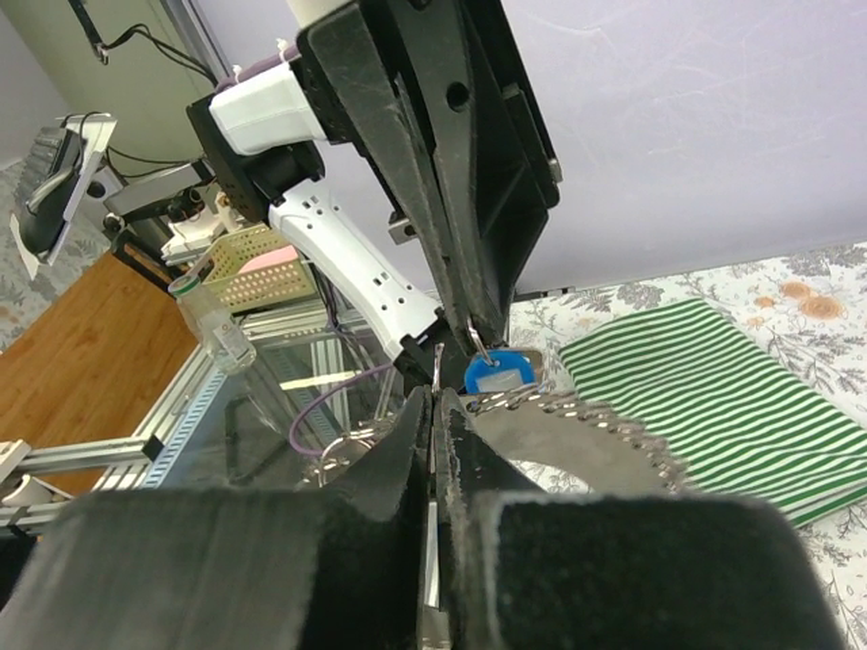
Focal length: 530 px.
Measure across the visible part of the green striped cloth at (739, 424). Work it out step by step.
Physical span ~ 28.0 cm
Edge pixels: (609, 323), (843, 505)
Apparent span = sqrt((843 - 609)**2 + (505 - 323)**2) = 296 px
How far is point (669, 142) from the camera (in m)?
0.675
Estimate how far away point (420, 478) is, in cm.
8.5
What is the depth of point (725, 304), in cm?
63.9
